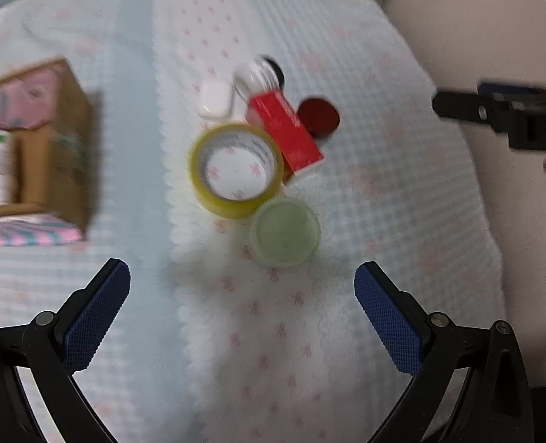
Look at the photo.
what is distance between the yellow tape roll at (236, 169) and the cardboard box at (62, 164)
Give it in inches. 7.4
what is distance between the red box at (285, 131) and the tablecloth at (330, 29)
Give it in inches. 11.1
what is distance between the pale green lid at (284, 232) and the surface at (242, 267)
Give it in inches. 2.3
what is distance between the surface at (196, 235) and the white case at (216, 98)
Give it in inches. 6.6
